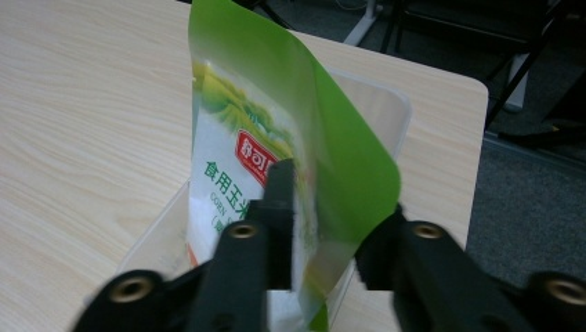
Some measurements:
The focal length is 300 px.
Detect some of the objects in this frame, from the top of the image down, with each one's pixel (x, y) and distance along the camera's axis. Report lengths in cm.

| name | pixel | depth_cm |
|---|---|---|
| black chair | [509, 28] | 85.7 |
| clear plastic container | [162, 249] | 23.9 |

